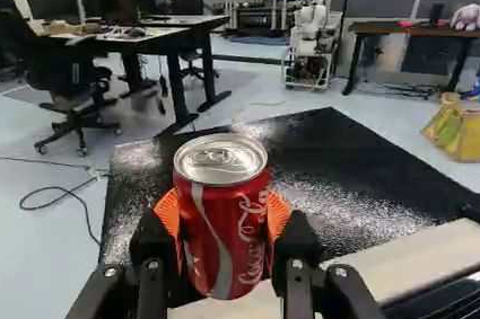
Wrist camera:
camera range to the red can = 0.16 meters.
width of the red can in scene = 0.05 meters.
the red can length = 0.12 meters.
the red can at <202, 159>–the yellow bag at <460, 129> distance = 2.26 meters.
lens-to-yellow bag at <460, 129> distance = 1.76 meters.
